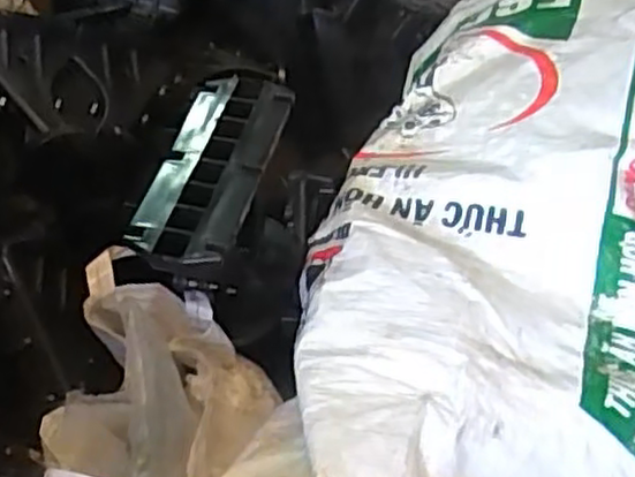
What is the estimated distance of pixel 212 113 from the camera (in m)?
0.757

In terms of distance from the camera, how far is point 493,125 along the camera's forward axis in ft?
2.735

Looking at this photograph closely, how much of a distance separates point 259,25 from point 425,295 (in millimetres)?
675

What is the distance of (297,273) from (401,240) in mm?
117

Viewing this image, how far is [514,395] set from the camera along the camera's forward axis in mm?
615

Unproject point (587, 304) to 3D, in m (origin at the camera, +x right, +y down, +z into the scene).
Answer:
(0.216, 0.052, 0.701)

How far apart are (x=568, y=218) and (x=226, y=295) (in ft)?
1.030

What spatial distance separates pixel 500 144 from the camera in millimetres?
806

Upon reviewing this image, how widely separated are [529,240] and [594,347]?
0.364ft

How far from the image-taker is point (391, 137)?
0.899 m

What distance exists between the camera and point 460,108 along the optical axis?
0.876 m

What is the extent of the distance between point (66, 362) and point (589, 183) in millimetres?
490

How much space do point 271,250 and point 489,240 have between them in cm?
21.2

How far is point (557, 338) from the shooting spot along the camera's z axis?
667 millimetres

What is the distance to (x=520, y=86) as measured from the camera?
0.858 m

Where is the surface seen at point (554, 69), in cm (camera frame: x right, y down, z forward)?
(24.0, -17.5, 86.1)

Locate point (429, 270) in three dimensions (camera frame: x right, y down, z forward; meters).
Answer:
(0.090, 0.025, 0.691)

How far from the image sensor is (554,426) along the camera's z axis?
24.13 inches
